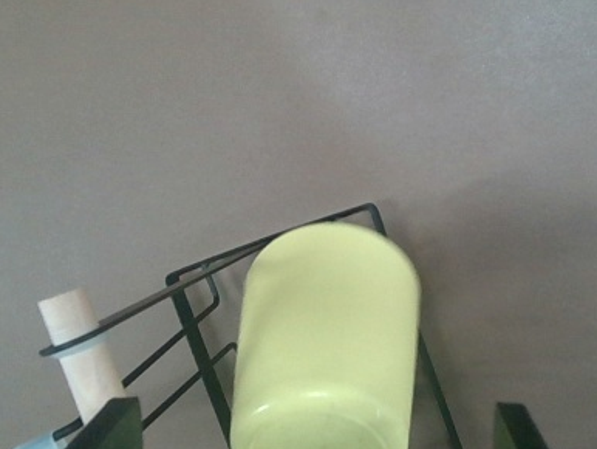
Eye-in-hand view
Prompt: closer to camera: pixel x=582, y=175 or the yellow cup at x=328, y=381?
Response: the yellow cup at x=328, y=381

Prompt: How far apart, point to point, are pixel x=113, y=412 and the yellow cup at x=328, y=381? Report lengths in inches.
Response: around 2.3 inches

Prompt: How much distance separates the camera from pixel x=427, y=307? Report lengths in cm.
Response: around 32.3 centimetres

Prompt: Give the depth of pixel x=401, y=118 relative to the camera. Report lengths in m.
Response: around 0.313 metres

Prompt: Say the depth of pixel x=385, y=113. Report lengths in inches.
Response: around 12.4 inches

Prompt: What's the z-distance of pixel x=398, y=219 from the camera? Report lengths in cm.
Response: around 32.1 centimetres

